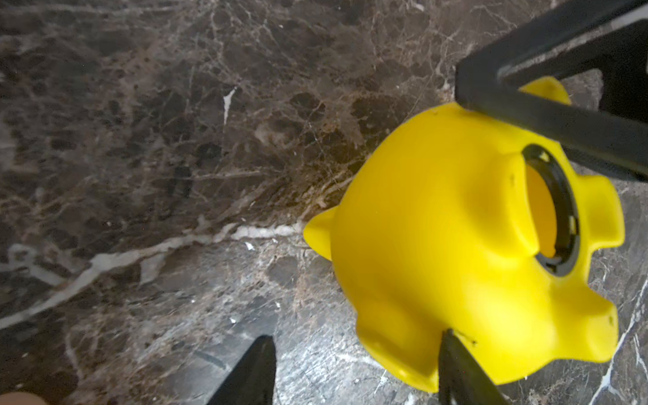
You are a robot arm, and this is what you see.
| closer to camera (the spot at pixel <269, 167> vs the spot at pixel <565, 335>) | The spot at pixel <565, 335> |
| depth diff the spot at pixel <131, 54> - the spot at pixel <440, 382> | 4.5 centimetres |
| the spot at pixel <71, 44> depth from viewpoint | 13.1 centimetres |
